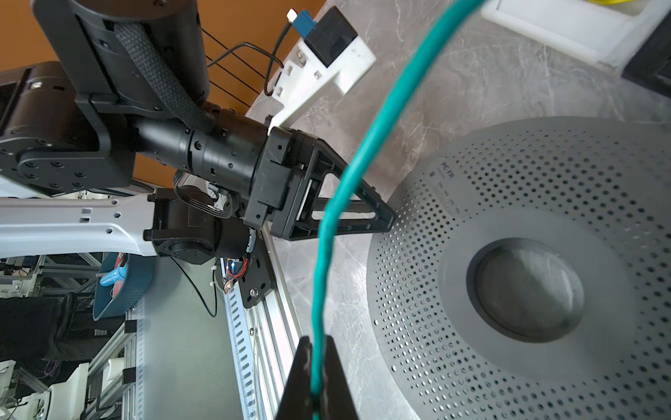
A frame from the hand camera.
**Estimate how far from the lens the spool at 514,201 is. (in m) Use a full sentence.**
The camera sees the spool at 514,201 at a depth of 0.17 metres.

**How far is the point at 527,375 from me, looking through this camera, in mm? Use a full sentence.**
The estimated depth of the point at 527,375 from the camera is 153 millimetres.

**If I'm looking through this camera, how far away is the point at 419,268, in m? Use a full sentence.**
The distance between the lens and the point at 419,268 is 0.20 metres.

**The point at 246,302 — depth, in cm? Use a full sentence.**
The range from the camera to the point at 246,302 is 39 centimetres.

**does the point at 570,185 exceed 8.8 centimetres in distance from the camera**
yes

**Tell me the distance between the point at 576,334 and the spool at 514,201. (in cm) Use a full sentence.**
The point at 576,334 and the spool at 514,201 sit about 7 centimetres from each other.

